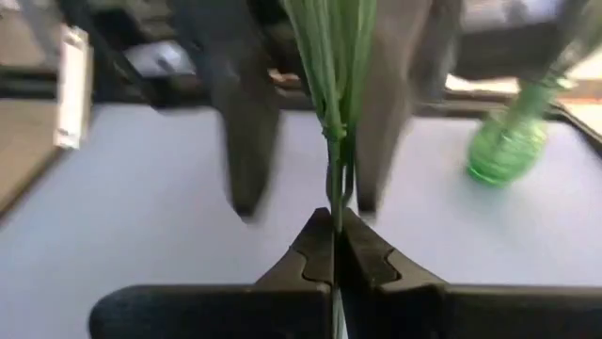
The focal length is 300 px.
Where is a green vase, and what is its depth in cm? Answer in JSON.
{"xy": [509, 141], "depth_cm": 33.4}
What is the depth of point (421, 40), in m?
0.104
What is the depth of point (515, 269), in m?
0.284
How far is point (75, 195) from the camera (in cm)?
31.6
